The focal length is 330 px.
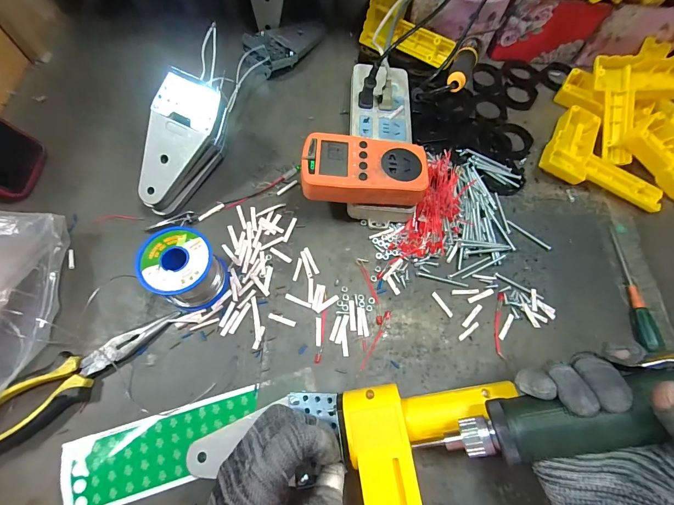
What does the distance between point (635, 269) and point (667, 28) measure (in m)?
0.367

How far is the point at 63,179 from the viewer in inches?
15.78

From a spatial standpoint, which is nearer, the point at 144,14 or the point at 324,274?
the point at 324,274

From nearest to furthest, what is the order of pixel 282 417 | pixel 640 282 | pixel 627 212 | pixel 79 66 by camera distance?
1. pixel 282 417
2. pixel 640 282
3. pixel 627 212
4. pixel 79 66

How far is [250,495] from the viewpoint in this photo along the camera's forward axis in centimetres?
20.4

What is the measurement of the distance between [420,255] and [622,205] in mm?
280

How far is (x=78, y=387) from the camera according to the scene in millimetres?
298

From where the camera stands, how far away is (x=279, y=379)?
1.057 ft

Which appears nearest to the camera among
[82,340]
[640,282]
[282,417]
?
[282,417]

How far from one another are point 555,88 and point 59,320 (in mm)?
697

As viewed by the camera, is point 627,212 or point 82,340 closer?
point 82,340

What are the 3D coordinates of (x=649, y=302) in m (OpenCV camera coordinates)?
(0.348, 0.055, 0.368)

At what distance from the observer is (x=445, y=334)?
1.134ft

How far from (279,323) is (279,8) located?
1.496 ft

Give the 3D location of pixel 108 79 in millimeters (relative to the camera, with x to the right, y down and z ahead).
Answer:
(-333, -252, 483)

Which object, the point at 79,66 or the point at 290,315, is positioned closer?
the point at 290,315

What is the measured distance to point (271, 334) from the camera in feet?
1.106

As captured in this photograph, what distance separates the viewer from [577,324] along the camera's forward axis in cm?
35.1

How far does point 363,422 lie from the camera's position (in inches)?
10.34

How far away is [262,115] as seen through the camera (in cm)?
45.6

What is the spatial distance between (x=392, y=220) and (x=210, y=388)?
0.839ft

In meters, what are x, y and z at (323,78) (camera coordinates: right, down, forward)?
(-0.020, -0.260, 0.493)

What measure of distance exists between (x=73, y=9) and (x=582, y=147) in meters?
0.764
